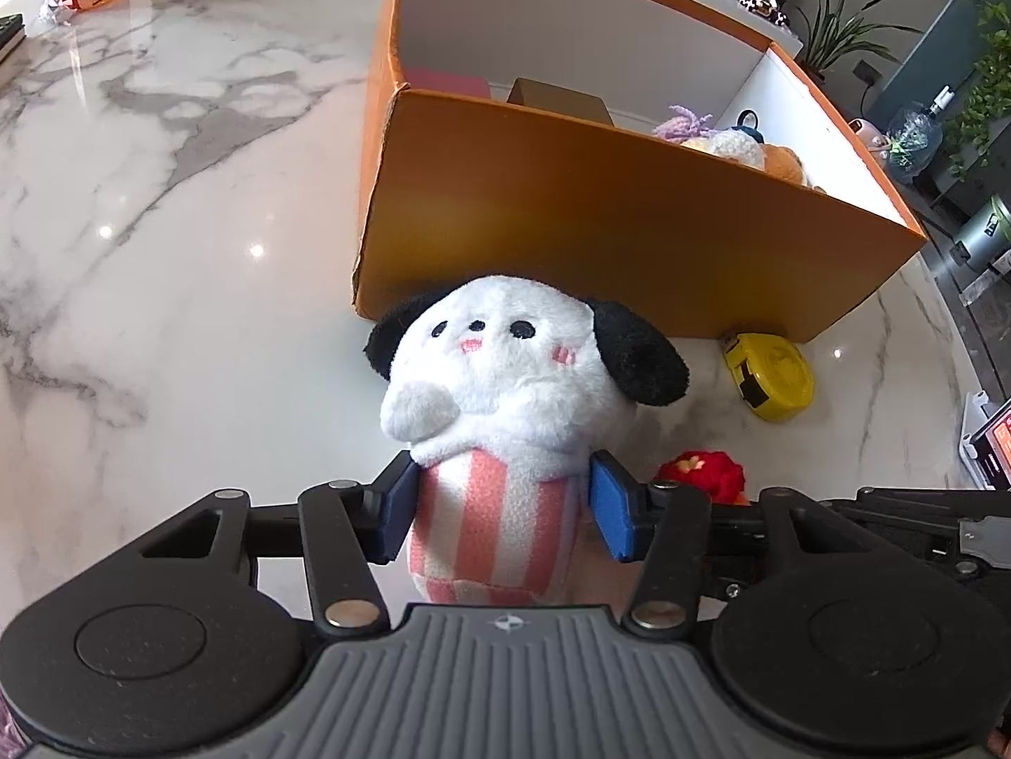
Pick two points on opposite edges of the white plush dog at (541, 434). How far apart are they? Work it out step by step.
True size ~ 9.0 cm
Opposite edges: (510, 275), (568, 567)
Apparent size = sqrt((568 - 510)**2 + (567 - 275)**2) = 298 px
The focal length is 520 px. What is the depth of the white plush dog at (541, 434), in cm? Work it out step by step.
Depth = focal length * true size / apparent size = 520 * 9.0 / 298 = 15.7 cm
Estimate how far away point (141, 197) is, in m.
0.217
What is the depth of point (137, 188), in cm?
21.9
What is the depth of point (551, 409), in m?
0.137
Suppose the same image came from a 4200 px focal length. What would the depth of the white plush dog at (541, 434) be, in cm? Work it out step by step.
Depth = focal length * true size / apparent size = 4200 * 9.0 / 298 = 126.8 cm
